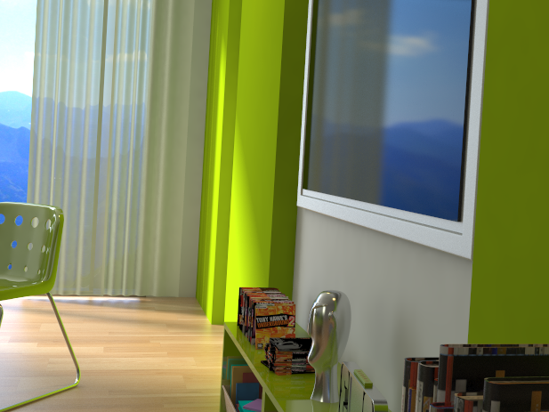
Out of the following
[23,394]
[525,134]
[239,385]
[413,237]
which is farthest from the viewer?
[23,394]

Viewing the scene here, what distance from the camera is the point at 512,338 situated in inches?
50.0

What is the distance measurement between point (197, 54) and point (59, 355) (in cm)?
246

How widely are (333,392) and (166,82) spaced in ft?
11.9

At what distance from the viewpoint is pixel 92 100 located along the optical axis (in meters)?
5.28

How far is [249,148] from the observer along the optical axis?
3.77 metres

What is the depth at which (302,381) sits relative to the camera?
2318 mm

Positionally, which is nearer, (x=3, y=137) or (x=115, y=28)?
(x=115, y=28)

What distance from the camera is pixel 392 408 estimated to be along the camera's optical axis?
6.78 feet

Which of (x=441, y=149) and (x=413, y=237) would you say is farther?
(x=413, y=237)

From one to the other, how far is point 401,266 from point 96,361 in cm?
224

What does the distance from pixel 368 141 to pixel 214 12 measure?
3358mm

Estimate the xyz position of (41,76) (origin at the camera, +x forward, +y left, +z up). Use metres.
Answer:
(5.25, 1.53, 0.85)

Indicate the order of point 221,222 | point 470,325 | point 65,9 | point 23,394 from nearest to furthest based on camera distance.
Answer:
point 470,325 < point 23,394 < point 221,222 < point 65,9

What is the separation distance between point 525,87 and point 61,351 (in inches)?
127

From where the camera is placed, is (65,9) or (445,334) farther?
(65,9)

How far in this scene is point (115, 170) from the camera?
538 cm

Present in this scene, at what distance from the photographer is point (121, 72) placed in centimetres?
533

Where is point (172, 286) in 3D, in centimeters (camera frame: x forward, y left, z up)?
(549, 70, -55)

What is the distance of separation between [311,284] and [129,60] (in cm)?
294

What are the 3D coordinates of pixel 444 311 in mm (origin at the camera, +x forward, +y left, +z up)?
(1775, -384, -239)

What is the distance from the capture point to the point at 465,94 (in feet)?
5.36

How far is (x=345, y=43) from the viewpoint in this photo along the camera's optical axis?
2.51m
